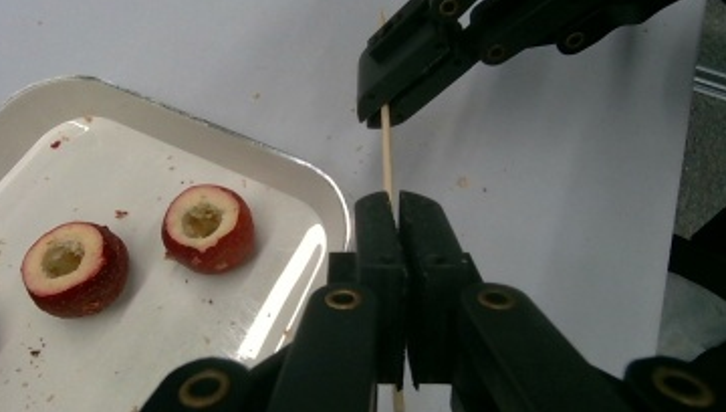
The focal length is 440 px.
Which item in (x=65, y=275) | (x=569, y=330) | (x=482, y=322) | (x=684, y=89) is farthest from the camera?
(x=684, y=89)

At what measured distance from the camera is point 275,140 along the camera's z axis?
188 millimetres

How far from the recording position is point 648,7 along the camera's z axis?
0.12 m

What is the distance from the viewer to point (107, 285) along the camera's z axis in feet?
0.46

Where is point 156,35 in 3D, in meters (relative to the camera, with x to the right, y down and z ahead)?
(-0.102, -0.084, 0.212)

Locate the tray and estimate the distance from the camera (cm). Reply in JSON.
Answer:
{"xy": [224, 134], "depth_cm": 16.6}

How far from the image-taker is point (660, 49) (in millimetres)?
220

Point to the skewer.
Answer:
(386, 152)

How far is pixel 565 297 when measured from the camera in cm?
16.3

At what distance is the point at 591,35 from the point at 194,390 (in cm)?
14.0

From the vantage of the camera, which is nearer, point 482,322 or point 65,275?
point 482,322

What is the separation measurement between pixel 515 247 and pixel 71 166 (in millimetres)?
181

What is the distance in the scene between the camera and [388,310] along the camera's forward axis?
0.252ft

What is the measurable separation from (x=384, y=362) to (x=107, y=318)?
118mm

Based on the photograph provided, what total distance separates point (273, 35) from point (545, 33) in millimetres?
135

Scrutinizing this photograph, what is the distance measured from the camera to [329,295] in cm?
7.1

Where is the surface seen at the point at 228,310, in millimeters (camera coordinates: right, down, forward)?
(-47, 37, 153)

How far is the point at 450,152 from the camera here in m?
0.19

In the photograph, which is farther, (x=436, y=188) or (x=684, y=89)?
(x=684, y=89)
